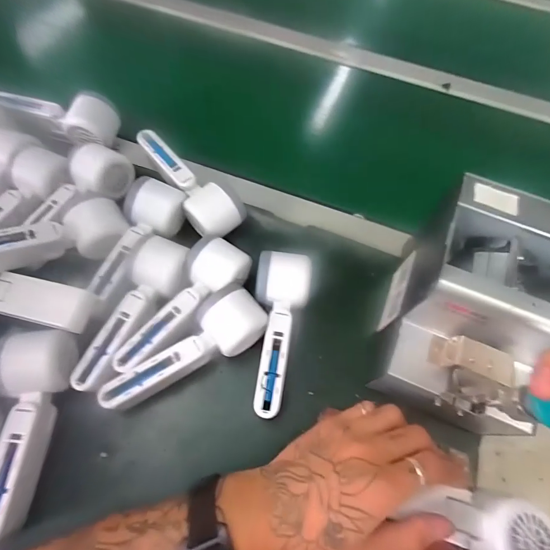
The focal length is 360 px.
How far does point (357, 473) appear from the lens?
9.93 inches

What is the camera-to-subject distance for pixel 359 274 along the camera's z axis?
42.8cm

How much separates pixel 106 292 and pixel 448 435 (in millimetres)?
378

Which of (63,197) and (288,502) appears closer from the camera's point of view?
(288,502)

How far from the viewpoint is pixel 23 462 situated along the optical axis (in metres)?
0.298

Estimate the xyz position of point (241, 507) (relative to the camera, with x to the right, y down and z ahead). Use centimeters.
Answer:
(-2.5, 17.0, 26.0)

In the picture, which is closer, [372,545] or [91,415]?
[372,545]

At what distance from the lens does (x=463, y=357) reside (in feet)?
0.932

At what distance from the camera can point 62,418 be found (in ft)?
1.114

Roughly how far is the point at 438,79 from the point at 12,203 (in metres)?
0.643

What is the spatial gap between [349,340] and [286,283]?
109mm

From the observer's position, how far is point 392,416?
11.47 inches

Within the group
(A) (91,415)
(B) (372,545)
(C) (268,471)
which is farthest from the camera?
(A) (91,415)

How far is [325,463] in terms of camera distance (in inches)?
10.37

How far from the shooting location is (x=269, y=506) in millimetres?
257

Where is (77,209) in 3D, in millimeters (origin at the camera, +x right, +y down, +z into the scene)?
(-210, -70, 380)

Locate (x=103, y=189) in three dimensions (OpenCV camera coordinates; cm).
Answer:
(-19.6, -9.8, 40.7)

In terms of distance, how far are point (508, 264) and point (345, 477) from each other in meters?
0.215

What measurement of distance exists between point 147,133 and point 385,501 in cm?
45.0

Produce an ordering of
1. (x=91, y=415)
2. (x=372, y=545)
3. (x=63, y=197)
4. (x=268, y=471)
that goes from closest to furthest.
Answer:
(x=372, y=545)
(x=268, y=471)
(x=91, y=415)
(x=63, y=197)

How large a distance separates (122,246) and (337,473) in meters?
0.298

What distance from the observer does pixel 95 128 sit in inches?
17.67

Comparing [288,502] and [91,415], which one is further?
[91,415]
